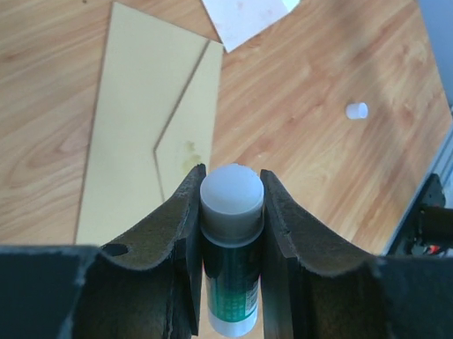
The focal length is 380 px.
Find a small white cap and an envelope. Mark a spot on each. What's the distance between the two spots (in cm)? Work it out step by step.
Small white cap: at (232, 189), depth ≈ 10.6 cm
Envelope: at (154, 119), depth ≈ 31.4 cm
Difference in the image plane ≈ 7.2 cm
Depth difference = 31.4 − 10.6 = 20.8 cm
Total distance = √(difference in the image plane² + depth difference²) = √(7.2² + 20.8²) = 22.0 cm
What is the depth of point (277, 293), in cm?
9.3
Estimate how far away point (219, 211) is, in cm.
10.2
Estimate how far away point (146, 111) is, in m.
0.310
